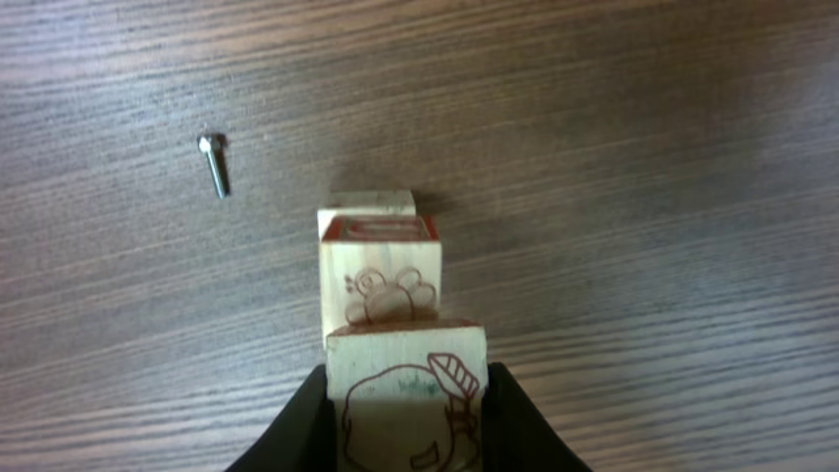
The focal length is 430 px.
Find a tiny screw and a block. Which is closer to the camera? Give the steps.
Tiny screw: at (207, 139), depth ~ 14.5 cm
Block: at (407, 367), depth ~ 8.0 cm
Depths: 8.0 < 14.5
Answer: block
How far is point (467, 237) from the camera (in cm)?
16.8
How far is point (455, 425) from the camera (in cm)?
8.0
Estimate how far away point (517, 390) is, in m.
0.079
